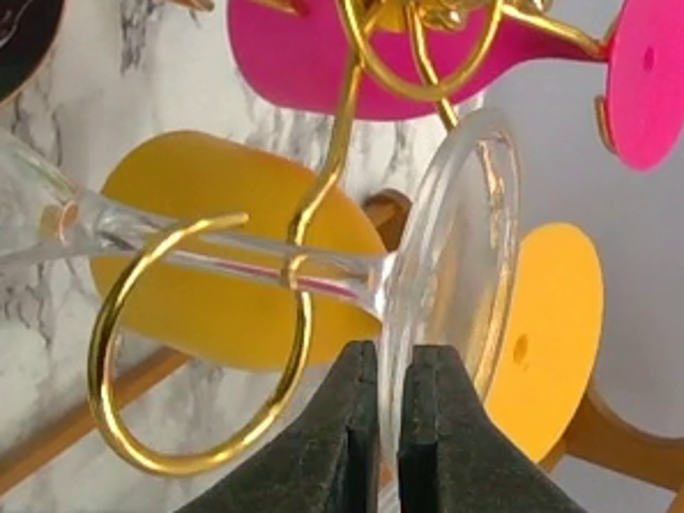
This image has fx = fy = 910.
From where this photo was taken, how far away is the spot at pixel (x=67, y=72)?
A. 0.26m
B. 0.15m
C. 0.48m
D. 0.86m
C. 0.48m
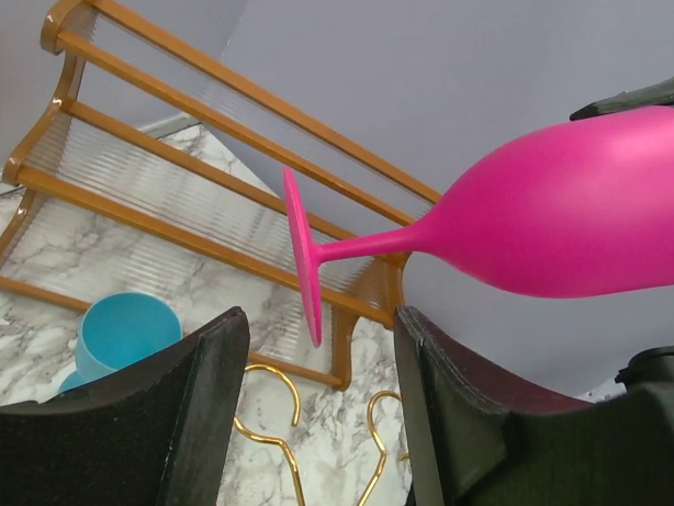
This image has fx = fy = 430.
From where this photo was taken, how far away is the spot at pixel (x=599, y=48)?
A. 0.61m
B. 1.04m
A. 0.61m
